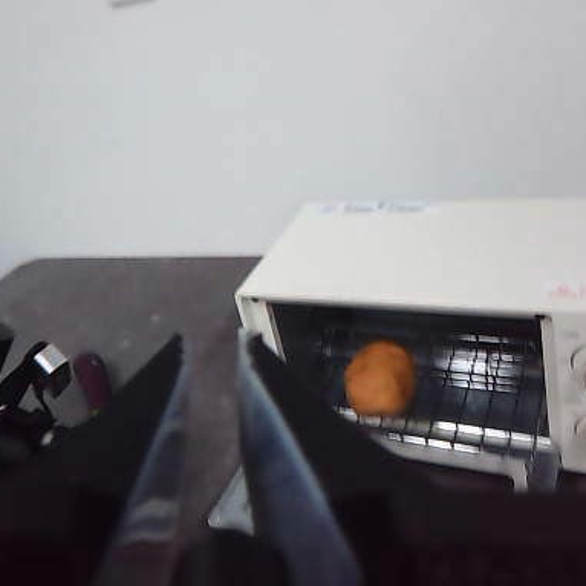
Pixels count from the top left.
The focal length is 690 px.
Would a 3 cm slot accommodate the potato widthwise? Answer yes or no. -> no
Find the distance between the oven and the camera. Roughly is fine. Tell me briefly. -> Maybe 68 cm.
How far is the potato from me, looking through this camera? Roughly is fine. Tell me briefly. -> 68 cm.
